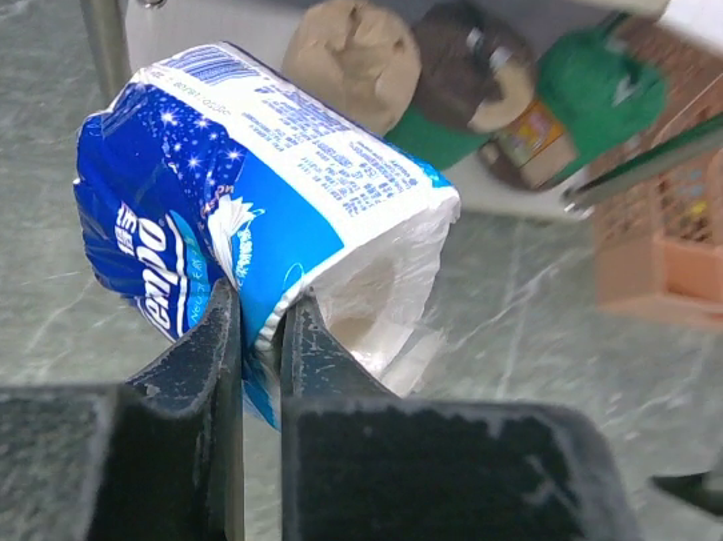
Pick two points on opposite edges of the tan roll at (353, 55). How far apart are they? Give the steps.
Real span ≈ 10.2 cm
Edge pixels: (299, 24), (415, 90)
Apparent span = √((415 − 299)² + (90 − 24)²) = 133 px
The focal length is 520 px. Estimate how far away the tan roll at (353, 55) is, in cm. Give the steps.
Distance from the camera = focal length × real span ÷ apparent span = 520 × 10.2 ÷ 133 = 39.9 cm
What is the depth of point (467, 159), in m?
0.541
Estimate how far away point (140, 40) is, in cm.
50.3
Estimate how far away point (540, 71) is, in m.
0.459
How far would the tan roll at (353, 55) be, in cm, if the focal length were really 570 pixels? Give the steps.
Distance from the camera = focal length × real span ÷ apparent span = 570 × 10.2 ÷ 133 = 43.7 cm
